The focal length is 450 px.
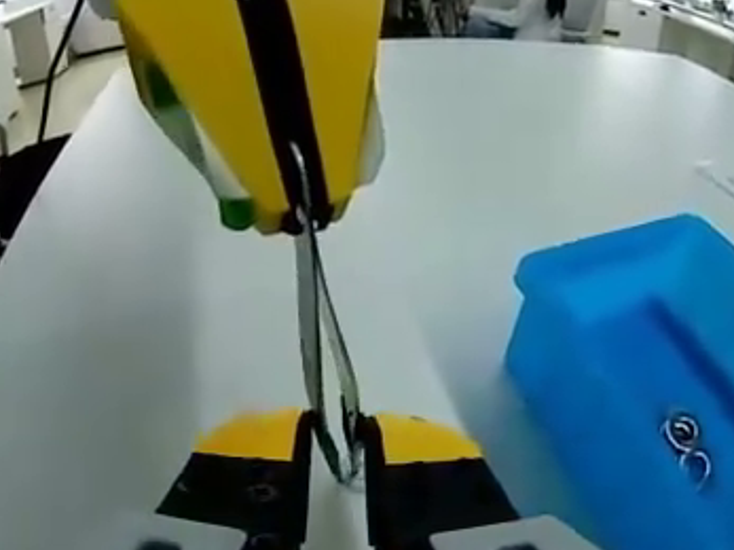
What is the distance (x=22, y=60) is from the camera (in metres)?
2.646

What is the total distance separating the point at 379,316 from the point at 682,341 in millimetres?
157

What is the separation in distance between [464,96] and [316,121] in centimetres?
40.8

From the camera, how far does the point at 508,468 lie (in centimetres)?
14.9

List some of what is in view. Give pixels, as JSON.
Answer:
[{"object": "tweezers", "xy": [318, 333]}]

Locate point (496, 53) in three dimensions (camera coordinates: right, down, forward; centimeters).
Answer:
(19.4, -31.6, 57.8)

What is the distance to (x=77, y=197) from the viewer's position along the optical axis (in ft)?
0.891

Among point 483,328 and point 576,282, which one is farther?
point 483,328

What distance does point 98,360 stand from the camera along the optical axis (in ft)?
0.570

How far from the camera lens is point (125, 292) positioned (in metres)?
0.207

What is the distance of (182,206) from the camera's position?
26.6 cm

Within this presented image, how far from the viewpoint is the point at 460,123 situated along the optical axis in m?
0.371

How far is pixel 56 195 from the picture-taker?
0.272 m

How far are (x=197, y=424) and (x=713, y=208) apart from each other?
384mm

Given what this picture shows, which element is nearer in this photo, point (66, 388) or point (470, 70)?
point (66, 388)

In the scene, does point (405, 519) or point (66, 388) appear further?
point (66, 388)

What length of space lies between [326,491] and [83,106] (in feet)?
10.011

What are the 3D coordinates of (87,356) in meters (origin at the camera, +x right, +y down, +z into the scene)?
(-0.126, 0.042, 0.175)
